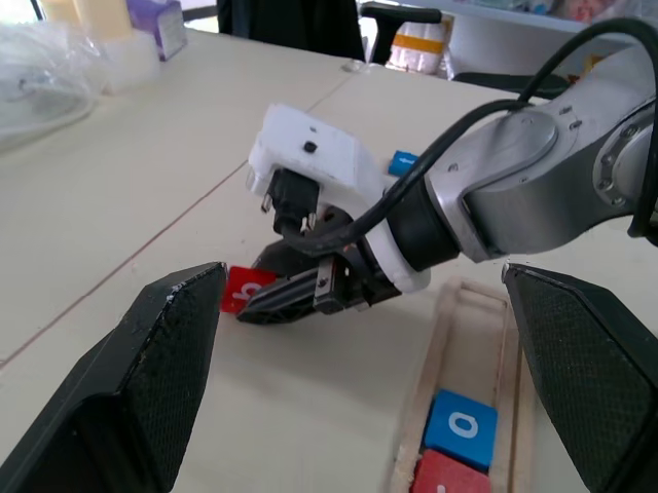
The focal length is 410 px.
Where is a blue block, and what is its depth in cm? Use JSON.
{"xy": [460, 430], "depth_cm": 19.3}
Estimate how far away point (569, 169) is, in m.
0.15
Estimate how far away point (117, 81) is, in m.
0.46
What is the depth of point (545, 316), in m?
0.08
